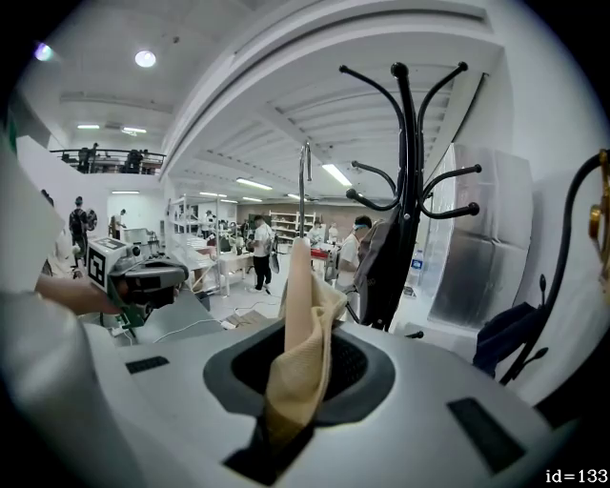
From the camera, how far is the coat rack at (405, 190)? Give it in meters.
The coat rack at (405, 190) has a depth from the camera of 0.25 metres.
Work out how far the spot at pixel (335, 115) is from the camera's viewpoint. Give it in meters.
Relative to the camera, the spot at pixel (335, 115) sits at a depth of 1.37 metres.
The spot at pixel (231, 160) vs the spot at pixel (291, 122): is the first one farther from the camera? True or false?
True
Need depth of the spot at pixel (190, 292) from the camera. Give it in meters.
Looking through the camera, the spot at pixel (190, 292) is about 2.03 metres away.
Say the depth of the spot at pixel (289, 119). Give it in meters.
The distance between the lens and the spot at pixel (289, 119) is 1.50 metres.
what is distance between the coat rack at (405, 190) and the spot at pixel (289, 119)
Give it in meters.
In the real scene, the coat rack at (405, 190) and the spot at pixel (289, 119) are separated by 1.99 metres, point to point.
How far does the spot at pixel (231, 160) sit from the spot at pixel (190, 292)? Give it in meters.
The spot at pixel (190, 292) and the spot at pixel (231, 160) are 2.89 metres apart.
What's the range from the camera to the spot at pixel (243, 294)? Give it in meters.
The camera is separated from the spot at pixel (243, 294) by 2.77 metres.
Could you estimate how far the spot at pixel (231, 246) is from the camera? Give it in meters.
The distance from the camera to the spot at pixel (231, 246) comes out to 3.17 metres.
